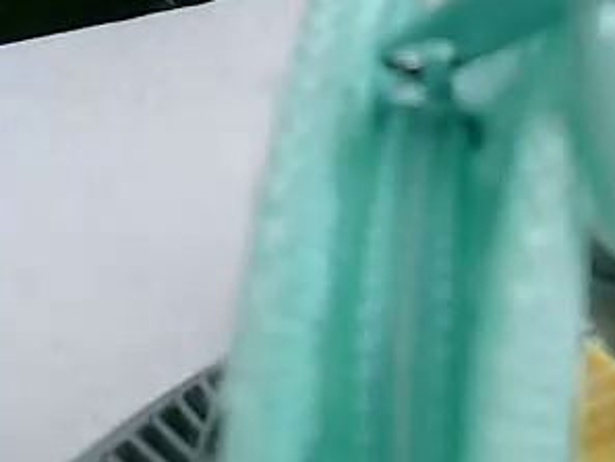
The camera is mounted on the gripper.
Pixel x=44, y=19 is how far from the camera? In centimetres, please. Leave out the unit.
76.0

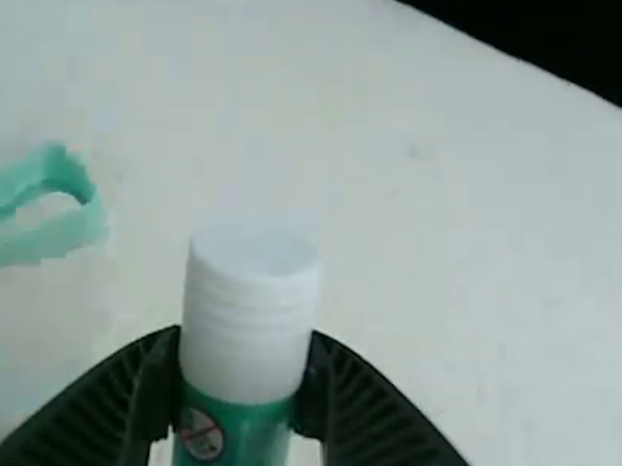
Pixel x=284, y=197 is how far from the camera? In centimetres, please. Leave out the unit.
41.6

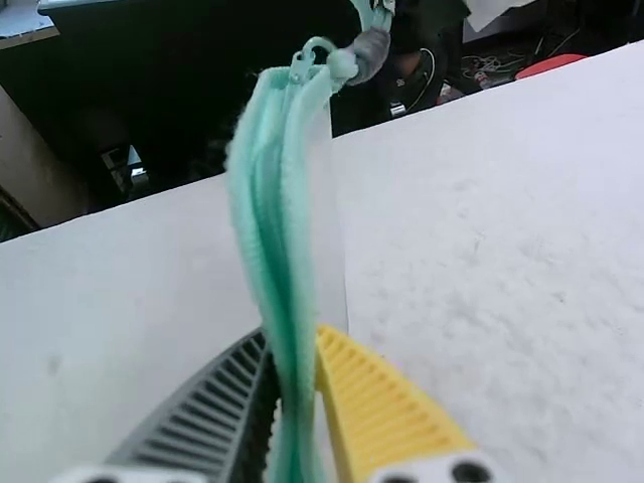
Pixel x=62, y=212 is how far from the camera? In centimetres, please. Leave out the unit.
112.3

